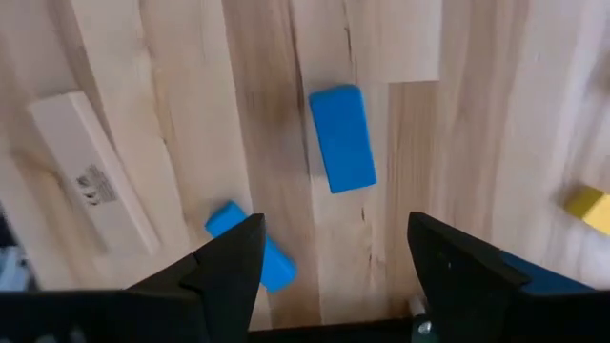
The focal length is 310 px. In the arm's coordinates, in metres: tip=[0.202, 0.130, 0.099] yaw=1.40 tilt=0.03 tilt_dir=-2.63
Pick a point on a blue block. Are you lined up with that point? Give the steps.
Blue block: at (340, 140)
Spot straight below the gripper: (331, 158)
Gap right in the picture ≈ 0.005 m
Gap up in the picture ≈ 0.011 m
Picture right, in the arm's axes = (cos(yaw), sin(yaw)) = (cos(1.40), sin(1.40)) = (0.170, 0.985)
Picture up, in the arm's axes = (-sin(yaw), cos(yaw)) = (-0.985, 0.170)
Move = gap right × picture right + gap up × picture up = 0.005 × (0.170, 0.985) + 0.011 × (-0.985, 0.170) = (-0.010, 0.007) m
Target = tip + move = (0.202, 0.130) + (-0.010, 0.007) = (0.192, 0.137) m
Length of the move = √((-0.010)² + 0.007²) = 0.012 m
Lined up (within 0.02 m)? 0.012 < 0.02, so yes
